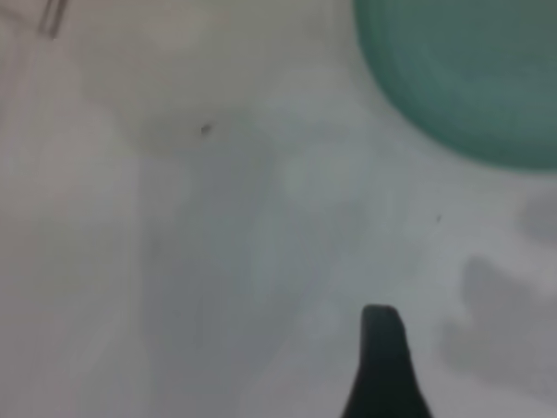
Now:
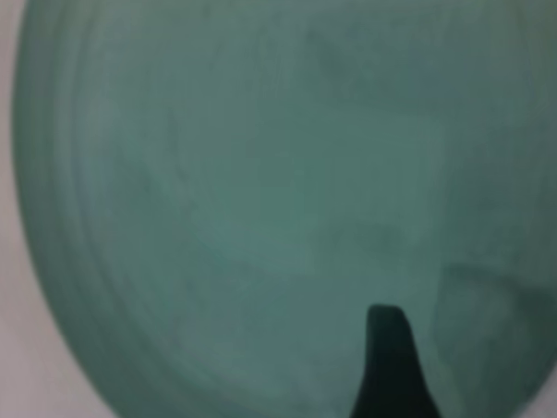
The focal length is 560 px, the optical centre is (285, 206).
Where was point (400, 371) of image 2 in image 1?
on the gripper
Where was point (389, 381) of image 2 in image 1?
on the gripper
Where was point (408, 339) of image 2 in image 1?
on the gripper
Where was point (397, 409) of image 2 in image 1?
on the gripper
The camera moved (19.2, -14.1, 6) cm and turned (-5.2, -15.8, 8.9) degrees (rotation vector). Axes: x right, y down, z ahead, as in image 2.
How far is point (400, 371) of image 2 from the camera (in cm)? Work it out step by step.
Same point in image 1: it moves with the camera, so can't triangulate
Estimated depth ≈ 9.6 cm
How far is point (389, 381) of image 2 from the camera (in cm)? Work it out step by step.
Same point in image 1: it moves with the camera, so can't triangulate
Estimated depth ≈ 9.3 cm
